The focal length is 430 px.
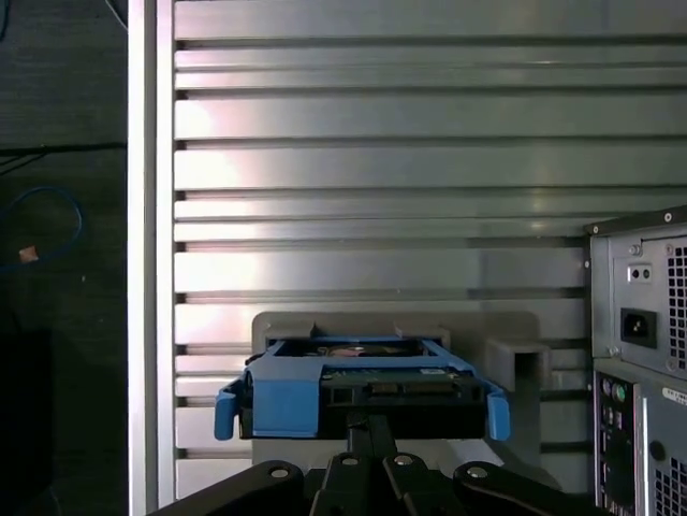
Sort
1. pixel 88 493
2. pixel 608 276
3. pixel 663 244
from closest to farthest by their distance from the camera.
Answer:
pixel 663 244, pixel 608 276, pixel 88 493

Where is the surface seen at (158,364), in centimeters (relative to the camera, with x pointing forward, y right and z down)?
(32.5, -14.3, 7.8)

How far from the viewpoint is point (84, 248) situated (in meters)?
1.137

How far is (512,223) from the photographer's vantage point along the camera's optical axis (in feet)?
1.077

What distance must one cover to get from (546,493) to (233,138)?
31.0cm

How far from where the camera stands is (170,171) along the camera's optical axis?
328mm

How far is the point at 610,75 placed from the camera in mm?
331

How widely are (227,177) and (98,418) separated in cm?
108.3

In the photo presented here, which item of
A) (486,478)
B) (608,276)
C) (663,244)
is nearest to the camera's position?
(486,478)

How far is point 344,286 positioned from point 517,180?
0.158 meters

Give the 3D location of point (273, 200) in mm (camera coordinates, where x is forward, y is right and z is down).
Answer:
(329, -55, -49)

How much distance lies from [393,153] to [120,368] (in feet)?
3.541

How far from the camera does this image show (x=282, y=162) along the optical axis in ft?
1.079

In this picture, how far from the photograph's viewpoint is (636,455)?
0.267 metres

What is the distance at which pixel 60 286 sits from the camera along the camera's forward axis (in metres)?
1.134

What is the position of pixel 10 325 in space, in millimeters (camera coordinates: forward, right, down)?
(1126, -896, 166)

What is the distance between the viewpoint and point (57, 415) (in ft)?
3.672

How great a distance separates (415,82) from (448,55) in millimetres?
33

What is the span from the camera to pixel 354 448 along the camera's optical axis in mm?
125

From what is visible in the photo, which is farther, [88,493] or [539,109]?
[88,493]

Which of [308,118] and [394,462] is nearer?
[394,462]

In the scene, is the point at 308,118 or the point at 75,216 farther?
the point at 75,216

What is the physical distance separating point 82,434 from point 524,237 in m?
1.246
